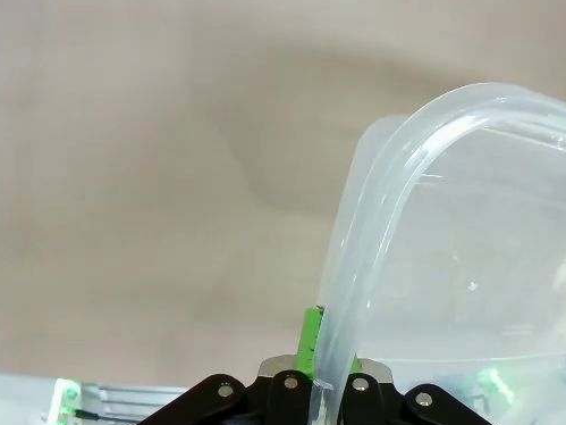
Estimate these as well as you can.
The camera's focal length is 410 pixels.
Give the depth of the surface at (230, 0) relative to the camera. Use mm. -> 245 mm
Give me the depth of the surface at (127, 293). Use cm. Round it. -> 28 cm
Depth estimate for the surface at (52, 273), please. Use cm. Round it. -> 26 cm
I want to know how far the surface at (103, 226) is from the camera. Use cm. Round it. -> 26 cm
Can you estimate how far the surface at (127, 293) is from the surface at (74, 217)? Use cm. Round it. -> 7 cm
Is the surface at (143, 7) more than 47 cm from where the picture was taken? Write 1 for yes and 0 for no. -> 0
